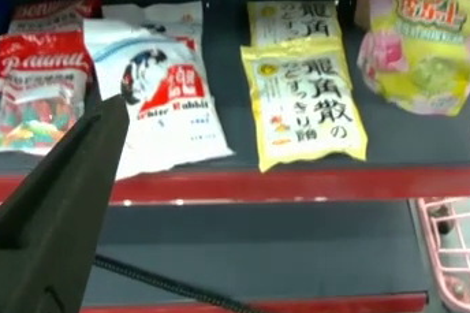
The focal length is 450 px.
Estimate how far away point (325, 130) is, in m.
0.51
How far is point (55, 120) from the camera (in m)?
0.52
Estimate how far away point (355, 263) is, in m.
0.82
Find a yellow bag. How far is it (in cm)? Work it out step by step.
Position in the image: (305, 112)
Edges: (253, 111), (350, 95)
Span in the image = √((350 − 253)² + (111 − 95)²) = 98 px
Actual span ≈ 12.0 cm
Depth = focal length × actual span ÷ span in the image = 450 × 12.0 ÷ 98 = 55.1 cm
